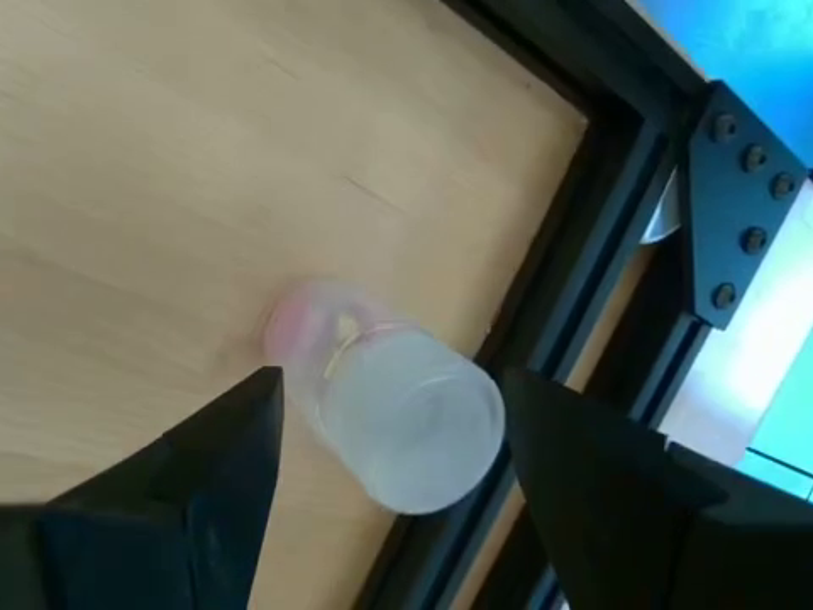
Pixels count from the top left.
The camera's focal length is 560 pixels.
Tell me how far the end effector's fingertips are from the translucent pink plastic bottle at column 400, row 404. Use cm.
0.8 centimetres.
